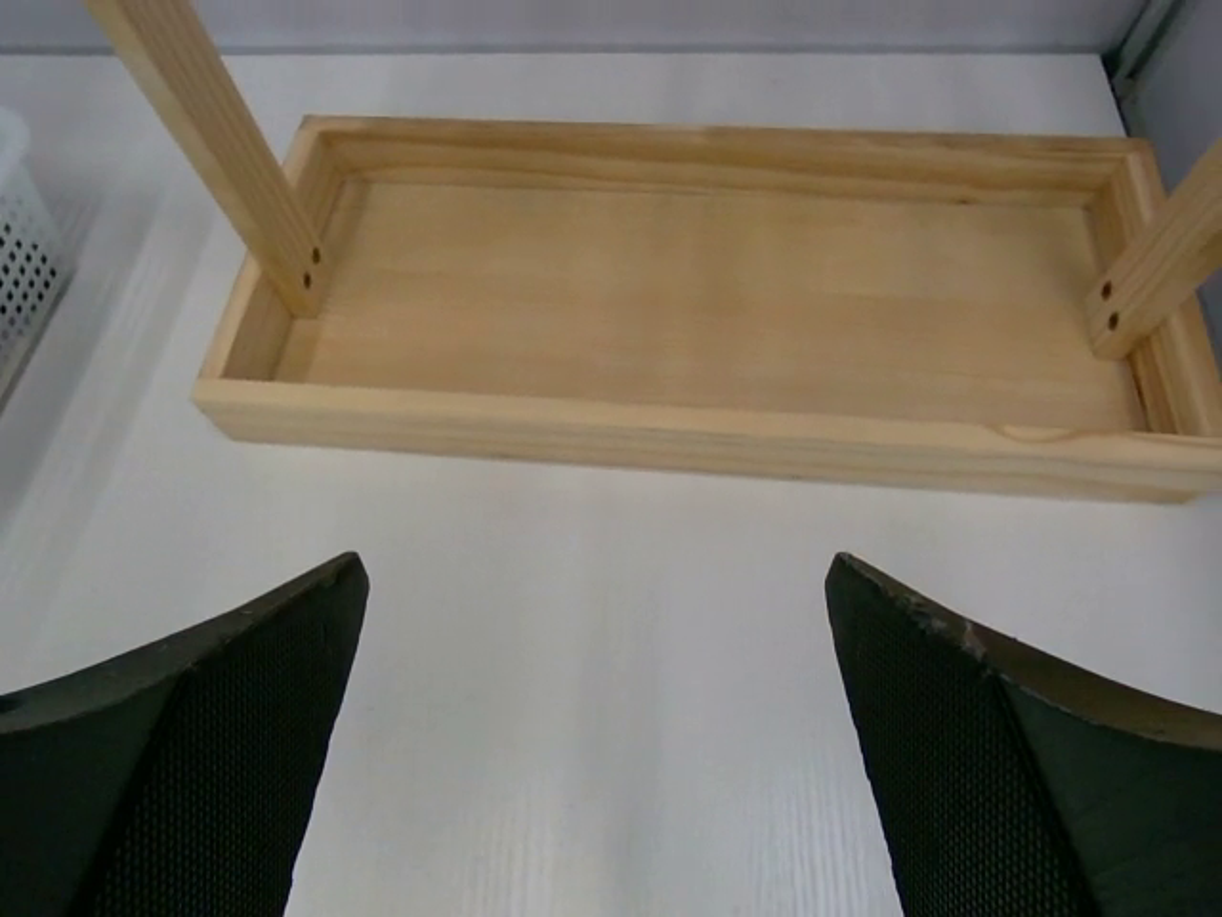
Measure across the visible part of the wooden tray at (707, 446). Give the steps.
Real size ≈ 53.3 cm
Opposite edges: (233, 221), (1191, 291)
Size in the image = √((1191 − 233)² + (291 − 221)²) = 961 px
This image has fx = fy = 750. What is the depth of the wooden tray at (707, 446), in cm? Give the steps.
Depth = focal length × real size ÷ size in the image = 750 × 53.3 ÷ 961 = 41.6 cm
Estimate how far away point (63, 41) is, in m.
0.672
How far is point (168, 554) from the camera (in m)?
0.436
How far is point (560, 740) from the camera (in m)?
0.380
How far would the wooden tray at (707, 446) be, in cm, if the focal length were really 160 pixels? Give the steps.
Depth = focal length × real size ÷ size in the image = 160 × 53.3 ÷ 961 = 8.9 cm
